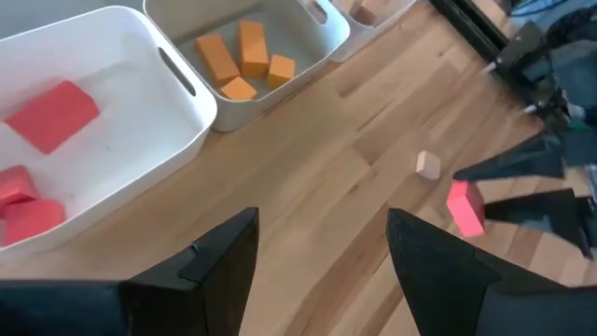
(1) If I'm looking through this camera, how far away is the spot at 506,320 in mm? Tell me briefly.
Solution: In camera coordinates, the spot at 506,320 has a depth of 54 mm.
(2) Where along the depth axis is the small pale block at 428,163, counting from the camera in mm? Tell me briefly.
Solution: The distance between the lens and the small pale block at 428,163 is 414 mm.
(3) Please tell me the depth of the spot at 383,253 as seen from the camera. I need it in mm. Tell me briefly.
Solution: The depth of the spot at 383,253 is 358 mm.
